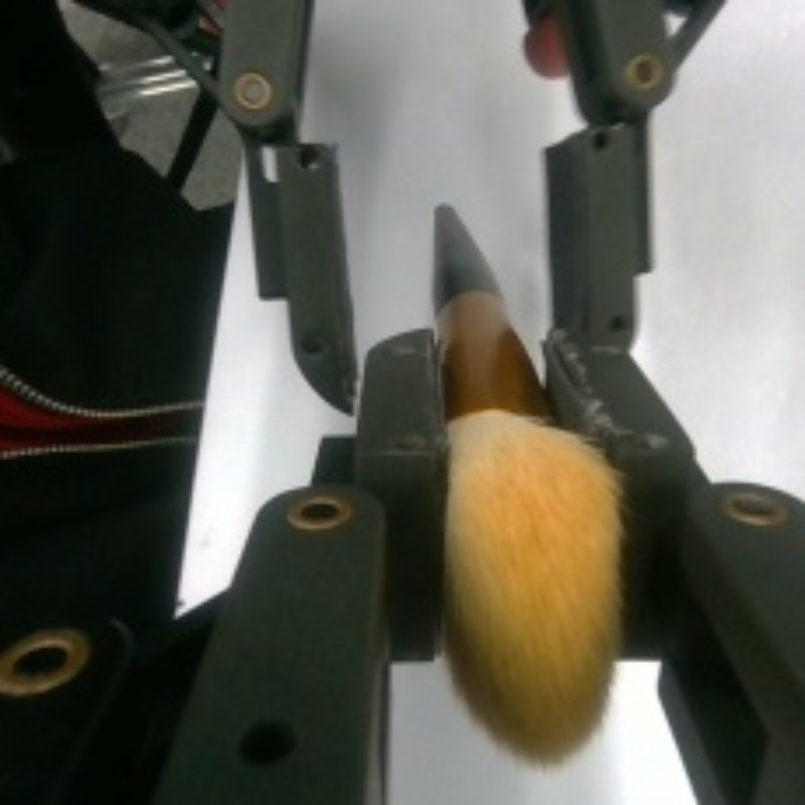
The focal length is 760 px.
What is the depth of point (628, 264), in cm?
11.9
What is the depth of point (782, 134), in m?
0.238
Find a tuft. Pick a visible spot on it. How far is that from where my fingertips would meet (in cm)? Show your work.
Where the fingertips would meet: pixel (496, 464), depth ≈ 11.2 cm
Tuft: pixel (533, 579), depth ≈ 7.4 cm
Ahead = object depth − fingertip depth = 7.4 − 11.2 = -3.8 cm
Right of the fingertips ≈ 0.1 cm
Down from the fingertips ≈ 0.9 cm
Distance = √(ahead² + right² + down²) = √((-3.8)² + 0.1² + 0.9²) = 3.9 cm
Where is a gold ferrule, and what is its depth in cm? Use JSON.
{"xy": [477, 365], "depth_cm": 10.3}
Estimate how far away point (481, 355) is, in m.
0.106
